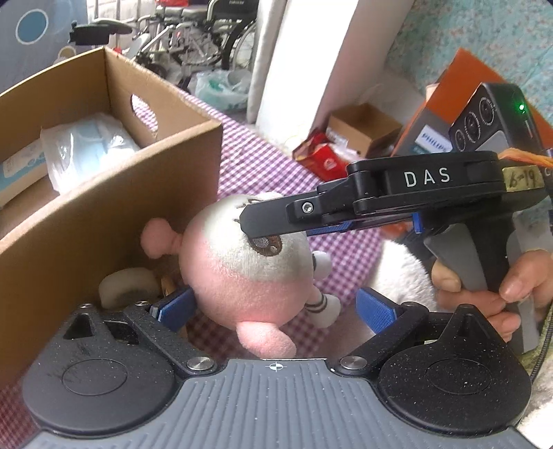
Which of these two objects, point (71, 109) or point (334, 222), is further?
point (71, 109)

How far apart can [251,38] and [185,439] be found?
1362 millimetres

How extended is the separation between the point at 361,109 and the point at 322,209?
1158 mm

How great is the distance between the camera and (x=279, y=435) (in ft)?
0.118

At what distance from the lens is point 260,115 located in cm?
110.3

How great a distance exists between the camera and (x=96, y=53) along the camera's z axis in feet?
0.720

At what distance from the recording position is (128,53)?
780mm

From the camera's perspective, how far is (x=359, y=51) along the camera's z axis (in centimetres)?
78.1

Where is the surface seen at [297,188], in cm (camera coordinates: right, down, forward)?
(2.4, -4.9, 31.6)

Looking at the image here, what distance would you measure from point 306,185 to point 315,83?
0.703m

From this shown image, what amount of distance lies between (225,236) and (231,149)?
21.7 cm

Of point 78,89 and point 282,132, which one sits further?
point 282,132

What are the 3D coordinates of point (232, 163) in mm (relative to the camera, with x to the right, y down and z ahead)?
(-56, -81, 315)

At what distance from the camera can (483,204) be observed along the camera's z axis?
100 millimetres

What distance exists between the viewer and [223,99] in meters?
1.083

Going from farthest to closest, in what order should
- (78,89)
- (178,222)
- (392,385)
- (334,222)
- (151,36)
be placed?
(151,36) > (78,89) > (178,222) > (334,222) > (392,385)

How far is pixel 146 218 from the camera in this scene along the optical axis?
15.6cm

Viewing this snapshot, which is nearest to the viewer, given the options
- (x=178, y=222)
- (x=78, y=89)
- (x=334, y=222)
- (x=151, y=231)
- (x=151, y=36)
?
(x=334, y=222)

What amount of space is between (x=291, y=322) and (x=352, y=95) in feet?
3.492

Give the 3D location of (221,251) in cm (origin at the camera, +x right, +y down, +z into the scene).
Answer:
(-3.1, 1.3, 14.2)

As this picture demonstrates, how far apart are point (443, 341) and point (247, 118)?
123.6cm

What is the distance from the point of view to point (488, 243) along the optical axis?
0.107 metres

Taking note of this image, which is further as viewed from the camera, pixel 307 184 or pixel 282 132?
pixel 282 132
